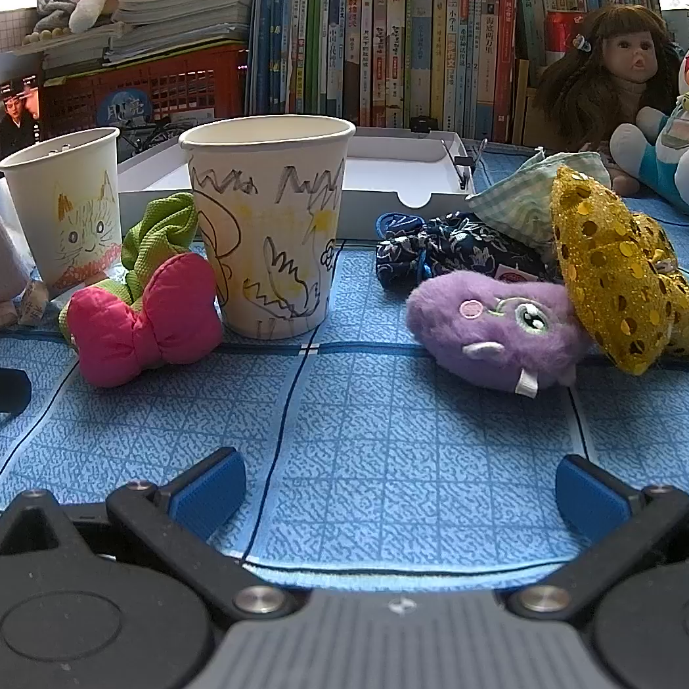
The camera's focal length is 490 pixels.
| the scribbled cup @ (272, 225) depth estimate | 18.5 cm. |
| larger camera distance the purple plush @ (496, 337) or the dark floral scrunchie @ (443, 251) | The dark floral scrunchie. |
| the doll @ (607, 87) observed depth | 48.5 cm. |
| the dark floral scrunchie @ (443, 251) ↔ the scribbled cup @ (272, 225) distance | 9.5 cm. |
